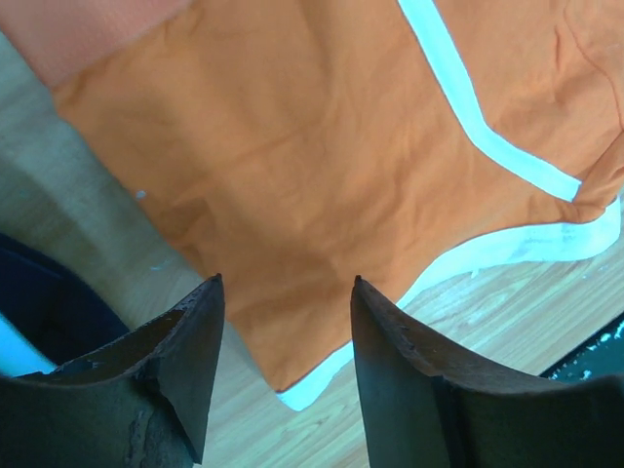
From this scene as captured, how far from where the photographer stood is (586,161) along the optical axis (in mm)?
183

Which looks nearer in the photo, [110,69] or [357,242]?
[110,69]

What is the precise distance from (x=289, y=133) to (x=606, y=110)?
13.4 cm

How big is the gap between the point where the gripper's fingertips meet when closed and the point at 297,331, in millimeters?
24

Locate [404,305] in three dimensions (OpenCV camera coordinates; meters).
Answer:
(0.041, 0.032, 0.189)

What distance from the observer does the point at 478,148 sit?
6.49 inches

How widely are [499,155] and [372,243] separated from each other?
0.205 feet

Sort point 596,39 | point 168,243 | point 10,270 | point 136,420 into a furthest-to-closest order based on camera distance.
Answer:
point 596,39
point 168,243
point 10,270
point 136,420

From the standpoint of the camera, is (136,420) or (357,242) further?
(357,242)

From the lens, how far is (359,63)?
141mm

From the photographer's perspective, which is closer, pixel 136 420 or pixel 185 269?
pixel 136 420

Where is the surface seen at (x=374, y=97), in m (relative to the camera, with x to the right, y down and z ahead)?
(0.021, -0.047, 0.146)

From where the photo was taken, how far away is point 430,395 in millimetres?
69

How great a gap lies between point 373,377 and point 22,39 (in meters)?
0.135

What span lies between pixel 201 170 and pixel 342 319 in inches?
3.08

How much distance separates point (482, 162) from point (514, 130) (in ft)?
0.063

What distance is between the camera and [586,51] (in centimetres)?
17.1

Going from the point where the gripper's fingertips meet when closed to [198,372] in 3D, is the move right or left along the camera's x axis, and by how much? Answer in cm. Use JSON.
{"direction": "left", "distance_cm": 2.0}

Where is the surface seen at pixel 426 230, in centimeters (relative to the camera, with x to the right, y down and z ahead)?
(4.4, -0.1, 16.6)

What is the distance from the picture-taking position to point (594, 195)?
0.600 feet

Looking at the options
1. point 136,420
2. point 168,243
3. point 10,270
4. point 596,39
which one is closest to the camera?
point 136,420

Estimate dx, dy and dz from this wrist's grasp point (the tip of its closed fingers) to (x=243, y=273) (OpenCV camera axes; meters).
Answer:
(-0.016, -0.004, 0.005)

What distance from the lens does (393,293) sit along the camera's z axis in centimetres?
17.0

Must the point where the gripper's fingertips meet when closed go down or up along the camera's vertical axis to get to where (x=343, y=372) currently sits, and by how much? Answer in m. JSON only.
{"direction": "down", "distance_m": 0.048}

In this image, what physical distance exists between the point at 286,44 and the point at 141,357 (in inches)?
4.12

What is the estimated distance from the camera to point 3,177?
0.126 metres

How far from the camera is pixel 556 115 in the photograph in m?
0.173
